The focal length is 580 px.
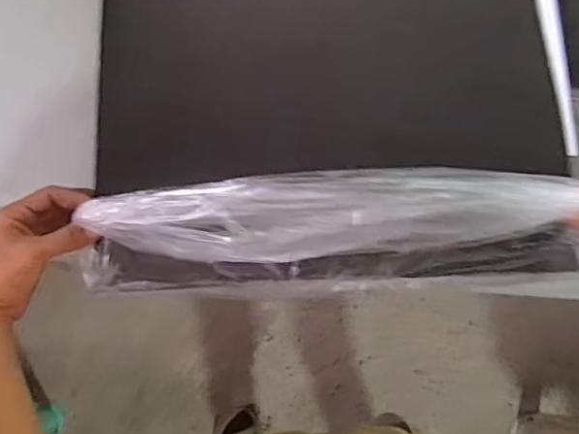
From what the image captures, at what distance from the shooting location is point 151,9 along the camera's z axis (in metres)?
0.50

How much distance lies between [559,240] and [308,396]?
881 mm

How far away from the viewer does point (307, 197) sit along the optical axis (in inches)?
16.84

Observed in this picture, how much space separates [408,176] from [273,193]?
99mm

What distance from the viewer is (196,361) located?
1.26 meters

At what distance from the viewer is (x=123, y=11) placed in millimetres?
497

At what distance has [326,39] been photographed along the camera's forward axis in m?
0.52

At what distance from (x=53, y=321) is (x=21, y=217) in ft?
2.86

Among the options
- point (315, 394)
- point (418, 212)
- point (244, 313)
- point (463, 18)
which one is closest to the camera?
point (418, 212)

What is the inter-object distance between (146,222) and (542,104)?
33.2 cm

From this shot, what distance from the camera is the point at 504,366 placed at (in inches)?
51.71

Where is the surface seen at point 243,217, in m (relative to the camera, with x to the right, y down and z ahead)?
(-0.034, 0.001, 0.422)

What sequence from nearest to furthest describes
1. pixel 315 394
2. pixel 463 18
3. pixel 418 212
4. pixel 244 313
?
1. pixel 418 212
2. pixel 463 18
3. pixel 315 394
4. pixel 244 313

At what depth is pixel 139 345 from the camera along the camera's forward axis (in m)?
1.27

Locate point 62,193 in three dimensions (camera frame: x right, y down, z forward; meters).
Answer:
(-0.179, -0.018, 0.453)

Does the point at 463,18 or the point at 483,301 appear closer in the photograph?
the point at 463,18

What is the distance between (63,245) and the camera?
17.17 inches

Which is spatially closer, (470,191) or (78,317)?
(470,191)

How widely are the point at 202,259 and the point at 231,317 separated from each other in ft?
3.15

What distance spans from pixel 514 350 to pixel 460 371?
130 mm

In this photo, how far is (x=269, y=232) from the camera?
0.43 meters

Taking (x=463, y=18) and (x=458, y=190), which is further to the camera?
(x=463, y=18)

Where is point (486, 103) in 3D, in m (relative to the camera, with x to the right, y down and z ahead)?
(0.165, -0.096, 0.497)
